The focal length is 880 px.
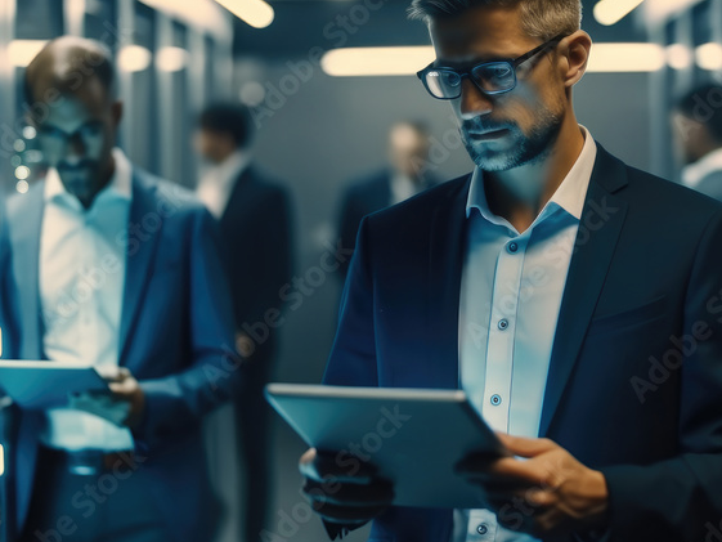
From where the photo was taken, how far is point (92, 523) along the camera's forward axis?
8.83ft

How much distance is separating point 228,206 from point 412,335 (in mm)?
1568

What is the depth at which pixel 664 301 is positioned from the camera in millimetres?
1463

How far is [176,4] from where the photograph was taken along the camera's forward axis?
3113 millimetres

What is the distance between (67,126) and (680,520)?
216cm

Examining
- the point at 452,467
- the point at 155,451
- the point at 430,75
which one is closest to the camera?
the point at 452,467

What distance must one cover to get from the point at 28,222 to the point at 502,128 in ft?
5.94

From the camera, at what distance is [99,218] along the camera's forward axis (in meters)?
2.81

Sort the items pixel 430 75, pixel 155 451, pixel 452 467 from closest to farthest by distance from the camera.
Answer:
pixel 452 467 → pixel 430 75 → pixel 155 451

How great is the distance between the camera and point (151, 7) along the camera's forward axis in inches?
123

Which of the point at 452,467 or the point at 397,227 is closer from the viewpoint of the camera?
the point at 452,467

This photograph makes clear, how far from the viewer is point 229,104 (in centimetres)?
309

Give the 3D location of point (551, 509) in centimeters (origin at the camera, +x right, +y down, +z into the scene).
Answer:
(29, 36, 133)

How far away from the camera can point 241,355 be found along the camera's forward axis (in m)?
3.12

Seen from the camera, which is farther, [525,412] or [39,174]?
[39,174]

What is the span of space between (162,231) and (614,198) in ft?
5.17

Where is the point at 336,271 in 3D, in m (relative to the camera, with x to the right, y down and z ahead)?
(-0.08, 0.00, 3.07)

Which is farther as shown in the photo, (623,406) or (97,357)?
(97,357)

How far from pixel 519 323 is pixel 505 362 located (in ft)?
0.24

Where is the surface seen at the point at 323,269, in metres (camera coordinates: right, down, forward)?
(-0.13, -0.01, 3.08)

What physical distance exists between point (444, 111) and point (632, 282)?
1.62 meters

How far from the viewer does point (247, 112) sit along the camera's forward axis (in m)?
3.06

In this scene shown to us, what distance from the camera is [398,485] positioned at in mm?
1461
